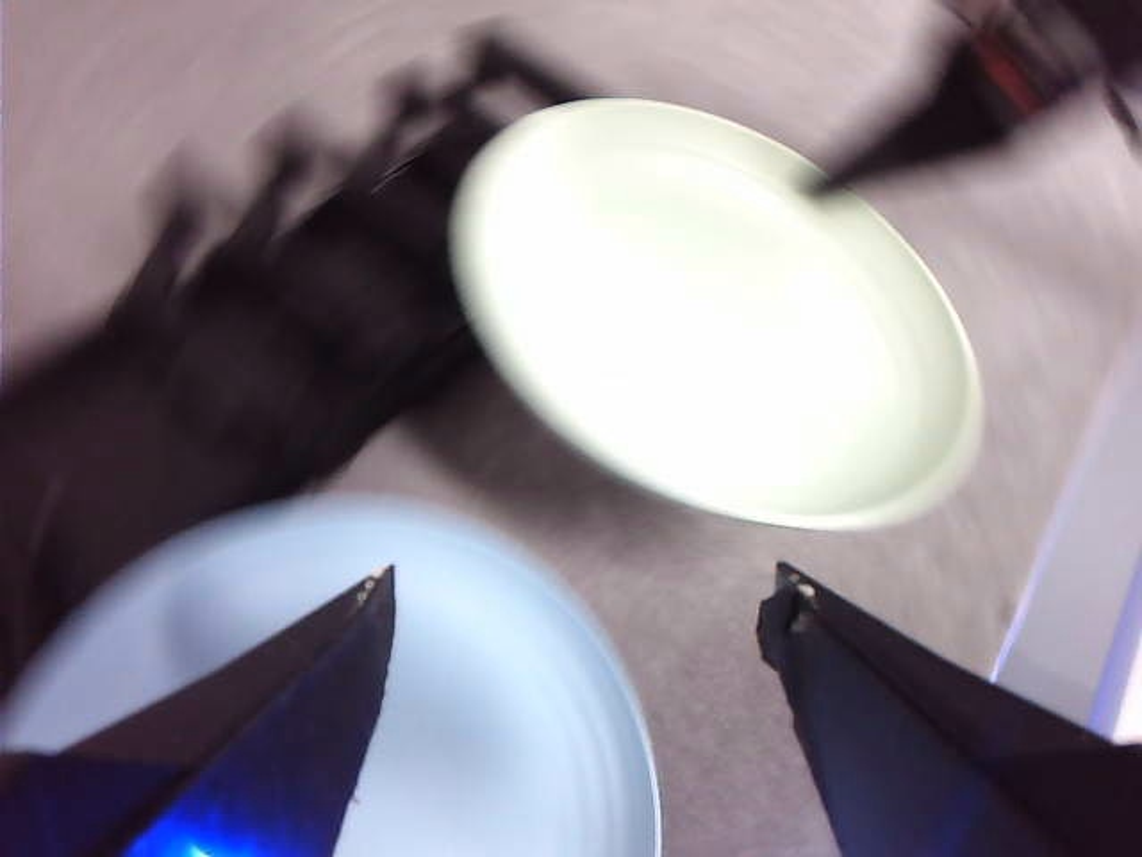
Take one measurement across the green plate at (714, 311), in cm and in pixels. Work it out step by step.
Physical span ≈ 21.2 cm
Edges: (484, 149), (948, 494)
Apparent span = √((948 − 484)² + (494 − 149)²) = 578 px
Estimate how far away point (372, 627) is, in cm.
11.3
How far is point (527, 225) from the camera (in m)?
0.314
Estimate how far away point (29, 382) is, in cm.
34.5
